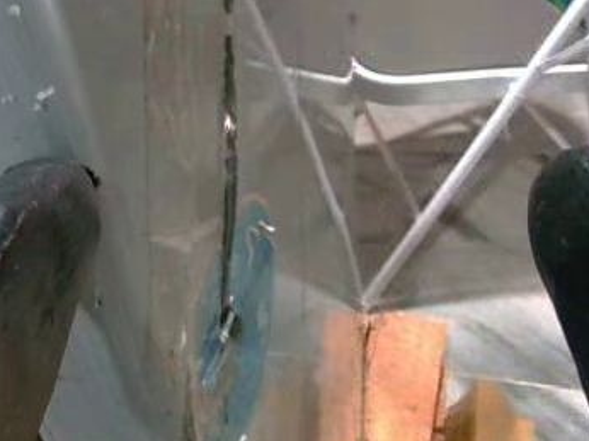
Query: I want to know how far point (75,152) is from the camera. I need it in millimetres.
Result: Maybe 99 millimetres.
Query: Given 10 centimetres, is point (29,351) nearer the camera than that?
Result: yes
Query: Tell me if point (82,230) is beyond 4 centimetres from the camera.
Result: yes
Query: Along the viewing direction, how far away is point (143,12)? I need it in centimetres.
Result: 11.2 centimetres from the camera.
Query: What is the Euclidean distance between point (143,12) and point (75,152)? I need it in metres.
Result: About 0.029 metres.
